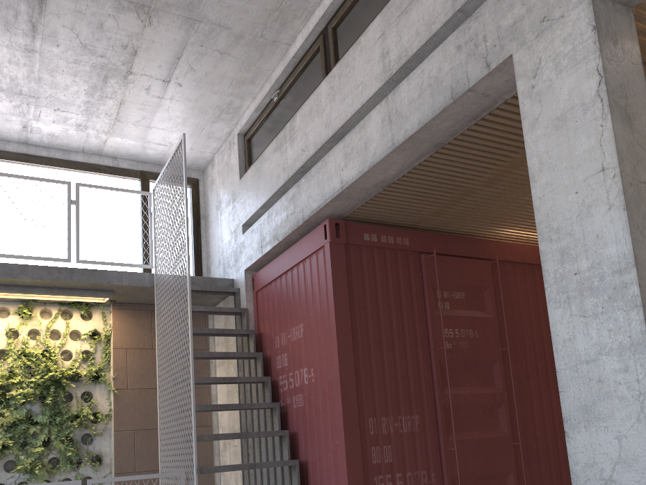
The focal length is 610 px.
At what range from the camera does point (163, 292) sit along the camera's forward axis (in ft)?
21.5

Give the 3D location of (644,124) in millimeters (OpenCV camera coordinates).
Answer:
(1595, -577, 3157)

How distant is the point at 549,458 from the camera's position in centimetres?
612

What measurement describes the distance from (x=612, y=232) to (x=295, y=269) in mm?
3754

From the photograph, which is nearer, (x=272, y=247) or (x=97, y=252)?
(x=272, y=247)

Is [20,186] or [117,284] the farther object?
[20,186]

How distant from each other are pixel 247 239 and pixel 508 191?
3042 millimetres

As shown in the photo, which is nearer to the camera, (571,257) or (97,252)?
(571,257)

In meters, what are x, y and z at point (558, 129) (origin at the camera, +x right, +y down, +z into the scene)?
(1.22, -0.58, 3.31)

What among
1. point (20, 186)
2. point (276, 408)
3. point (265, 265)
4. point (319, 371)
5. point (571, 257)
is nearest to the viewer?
point (571, 257)

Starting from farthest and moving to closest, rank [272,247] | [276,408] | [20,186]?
[20,186], [272,247], [276,408]

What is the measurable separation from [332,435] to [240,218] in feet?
10.3

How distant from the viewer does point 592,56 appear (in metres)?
3.18

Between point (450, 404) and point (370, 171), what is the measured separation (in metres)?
2.36

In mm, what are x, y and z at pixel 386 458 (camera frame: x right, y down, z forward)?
(573, 1911, 5222)

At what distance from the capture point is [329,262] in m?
5.59

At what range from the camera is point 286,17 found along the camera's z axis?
614cm

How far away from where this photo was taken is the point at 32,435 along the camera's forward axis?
677 centimetres

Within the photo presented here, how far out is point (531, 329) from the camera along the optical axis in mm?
6567

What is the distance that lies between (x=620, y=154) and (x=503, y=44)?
1.12m

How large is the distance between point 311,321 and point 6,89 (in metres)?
4.16

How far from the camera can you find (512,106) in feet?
13.9

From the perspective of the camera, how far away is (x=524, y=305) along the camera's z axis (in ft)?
21.7
